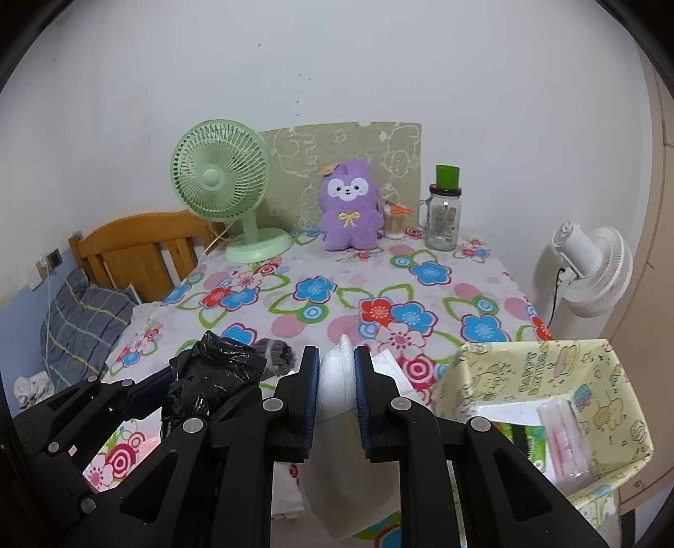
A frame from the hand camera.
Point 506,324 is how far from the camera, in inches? roughly 13 inches
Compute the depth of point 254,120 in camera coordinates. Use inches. roughly 21 inches
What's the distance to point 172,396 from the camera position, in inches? roughly 4 inches
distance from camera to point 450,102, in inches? roughly 18 inches
